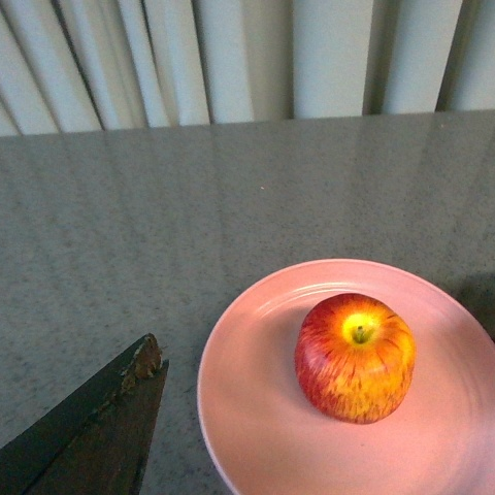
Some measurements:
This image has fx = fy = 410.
<question>From this photo, how wide is the apple near <356, 357>? Tell me briefly.</question>
<answer>Around 6.5 centimeters, I'd say.</answer>
<question>How long would a straight line from the apple near <356, 357> to the plate near <258, 433> be? Tell me briefly.</question>
<answer>Roughly 8.2 centimeters in a straight line.</answer>
<question>Depth to the plate near <258, 433>, please. Tell me briefly.</question>
<answer>Maybe 24.9 centimeters.</answer>
